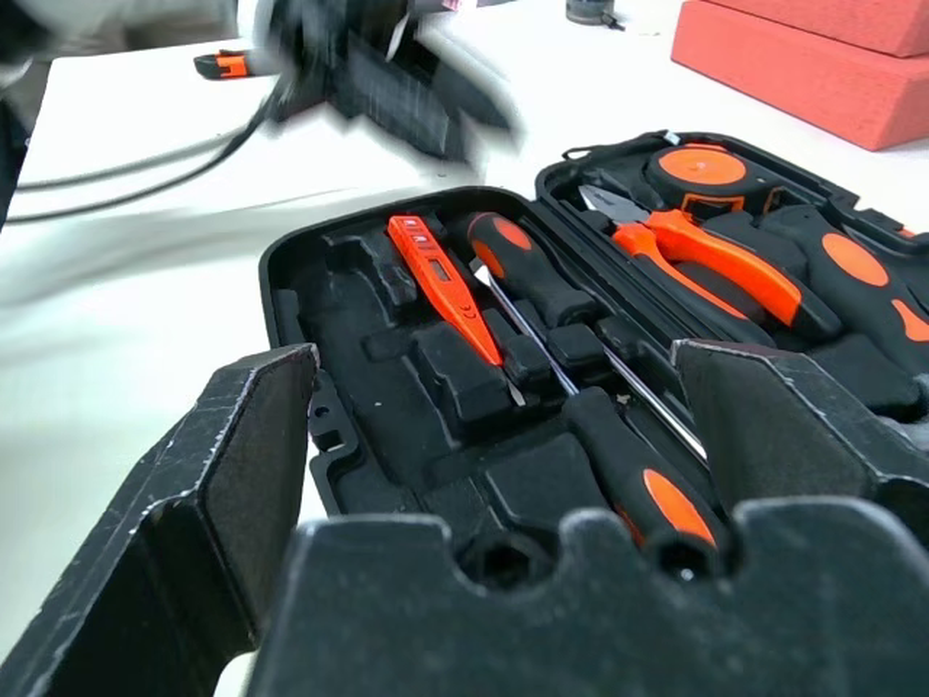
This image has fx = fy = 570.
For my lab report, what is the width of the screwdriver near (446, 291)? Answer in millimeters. roughly 17 millimeters
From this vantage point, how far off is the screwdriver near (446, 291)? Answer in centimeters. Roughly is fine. Maybe 24 centimeters.
